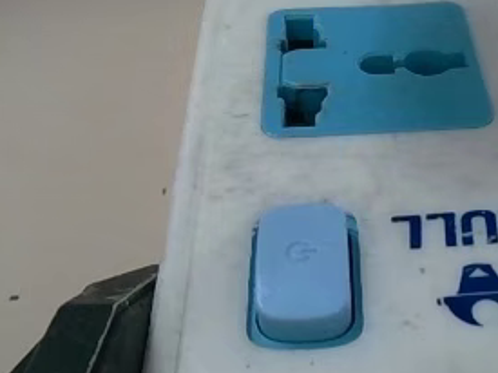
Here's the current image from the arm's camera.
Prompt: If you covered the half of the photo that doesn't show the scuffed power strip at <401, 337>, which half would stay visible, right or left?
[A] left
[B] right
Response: B

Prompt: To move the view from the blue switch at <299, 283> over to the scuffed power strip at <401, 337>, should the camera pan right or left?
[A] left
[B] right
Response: B

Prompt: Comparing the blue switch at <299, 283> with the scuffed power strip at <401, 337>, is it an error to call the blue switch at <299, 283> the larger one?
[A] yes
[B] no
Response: A

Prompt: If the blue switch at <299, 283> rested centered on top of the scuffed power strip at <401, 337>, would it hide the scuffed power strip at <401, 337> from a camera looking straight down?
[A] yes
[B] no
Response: B

